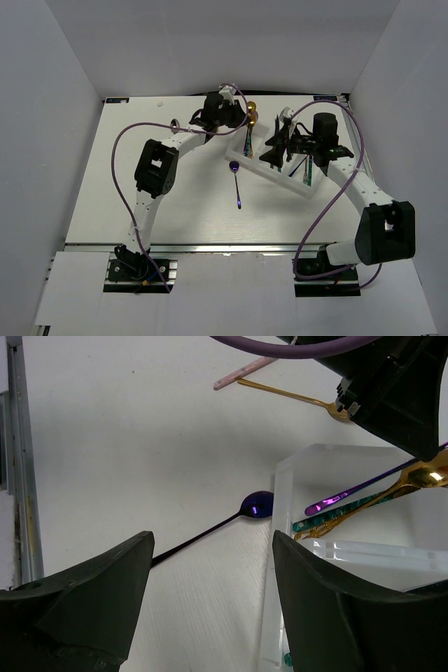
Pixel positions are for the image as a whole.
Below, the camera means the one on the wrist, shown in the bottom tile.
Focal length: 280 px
TCP lateral offset to the white tray at <282, 493>: 7.5 centimeters right.
the white tray at <282, 493> forward distance from tips along the tool axis: 14.0 centimeters.
